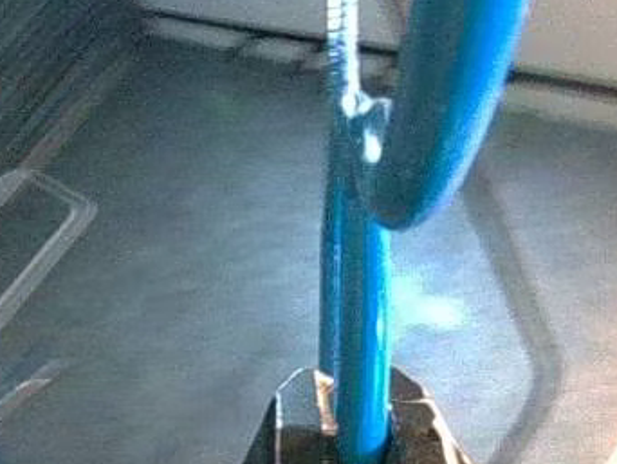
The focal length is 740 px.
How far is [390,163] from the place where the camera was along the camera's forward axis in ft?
0.21

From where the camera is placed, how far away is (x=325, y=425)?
3.13 inches

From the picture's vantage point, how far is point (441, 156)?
61 mm

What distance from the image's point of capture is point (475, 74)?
61mm

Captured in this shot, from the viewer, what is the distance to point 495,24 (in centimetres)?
6.1

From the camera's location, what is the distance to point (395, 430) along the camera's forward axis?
0.261 ft

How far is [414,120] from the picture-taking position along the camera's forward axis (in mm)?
61
